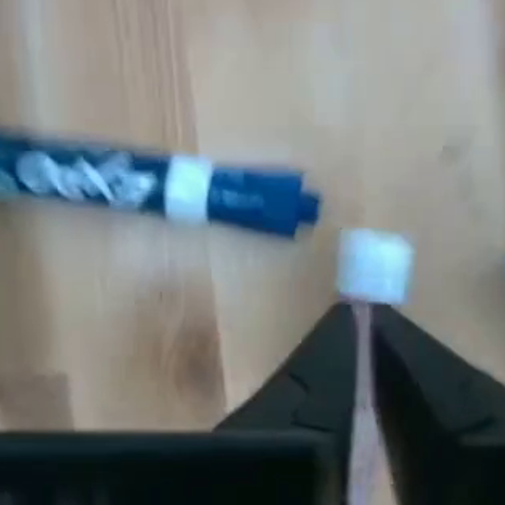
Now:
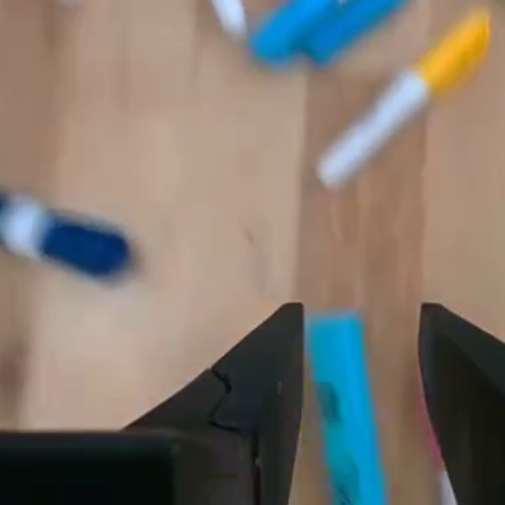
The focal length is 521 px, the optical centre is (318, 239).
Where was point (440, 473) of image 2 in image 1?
out of view
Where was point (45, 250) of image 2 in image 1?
[211, 213]
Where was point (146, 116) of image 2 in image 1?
[288, 21]
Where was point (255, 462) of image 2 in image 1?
on the gripper
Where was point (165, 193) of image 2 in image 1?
[333, 115]
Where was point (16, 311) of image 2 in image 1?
[187, 290]
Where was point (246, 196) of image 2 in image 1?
[432, 102]
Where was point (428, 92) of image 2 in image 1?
out of view
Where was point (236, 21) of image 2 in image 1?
out of view
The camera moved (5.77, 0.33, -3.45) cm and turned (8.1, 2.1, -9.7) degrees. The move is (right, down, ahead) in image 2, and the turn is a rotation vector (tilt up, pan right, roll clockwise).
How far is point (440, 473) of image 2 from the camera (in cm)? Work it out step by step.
Same point in image 1: out of view, so can't triangulate
Depth ≈ 17.9 cm
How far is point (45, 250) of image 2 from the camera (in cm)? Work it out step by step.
Same point in image 1: (211, 213)
Lens distortion: small
Without the rotation = (211, 213) rotated by (-8.1, -2.1, 9.7) degrees = (191, 267)
Disparity in x = 191 - 45 = 146 px
Pixels from centre = 191 - 318 = -127 px
Depth = (focal length * move right - pixels from centre * move ahead) / disparity = (521 * 5.77 - (-127) * (-3.45)) / 146 = (3006.17 - 438.15) / 146 = 2568.02 / 146 = 17.6 cm
